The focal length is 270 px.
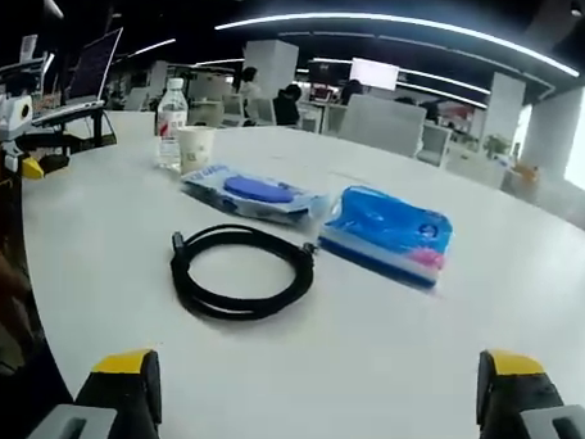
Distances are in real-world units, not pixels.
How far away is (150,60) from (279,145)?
5.536m

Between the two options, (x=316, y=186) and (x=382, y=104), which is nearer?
(x=316, y=186)

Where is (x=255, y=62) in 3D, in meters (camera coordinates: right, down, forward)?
(-0.783, -3.137, 4.775)

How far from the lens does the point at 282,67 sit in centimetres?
482.8

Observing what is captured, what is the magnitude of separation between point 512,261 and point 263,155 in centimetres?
57.9

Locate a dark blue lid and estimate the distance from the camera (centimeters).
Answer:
[249,195], 36.0 centimeters

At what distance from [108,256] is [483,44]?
5.345 metres

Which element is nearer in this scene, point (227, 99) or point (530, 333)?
point (530, 333)

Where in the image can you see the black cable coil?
(241, 270)

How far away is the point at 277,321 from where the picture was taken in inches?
7.44

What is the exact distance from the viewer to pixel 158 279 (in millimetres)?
211

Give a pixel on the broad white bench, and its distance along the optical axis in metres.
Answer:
(418, 345), 0.173 metres

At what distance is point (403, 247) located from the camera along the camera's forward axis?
0.810 ft

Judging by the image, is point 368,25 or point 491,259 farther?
point 368,25

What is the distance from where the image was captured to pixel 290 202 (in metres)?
0.376

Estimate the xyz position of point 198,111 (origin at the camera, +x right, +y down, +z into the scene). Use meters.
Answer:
(-1.853, -2.107, 4.790)

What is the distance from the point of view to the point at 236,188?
1.221ft

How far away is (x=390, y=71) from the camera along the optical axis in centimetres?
312.9

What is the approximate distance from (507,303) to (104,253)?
43.3cm

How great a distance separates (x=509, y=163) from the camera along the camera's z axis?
2.581 meters
